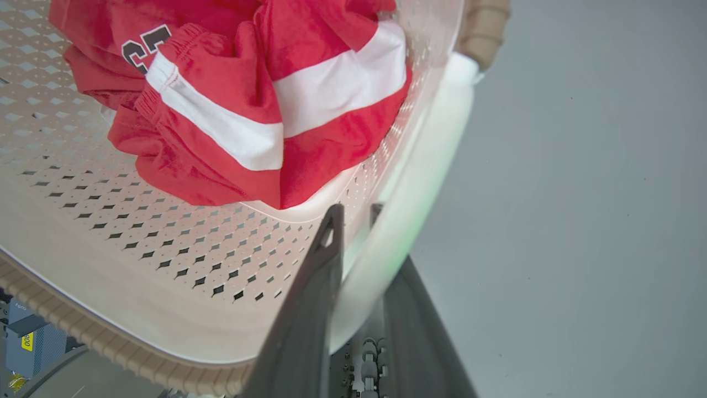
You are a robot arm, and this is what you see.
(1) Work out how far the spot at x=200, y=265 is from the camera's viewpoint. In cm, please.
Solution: ~17.5 cm
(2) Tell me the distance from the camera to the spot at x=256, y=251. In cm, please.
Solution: ~19.3 cm
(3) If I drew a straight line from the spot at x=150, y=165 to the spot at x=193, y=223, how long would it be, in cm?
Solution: ~5.4 cm
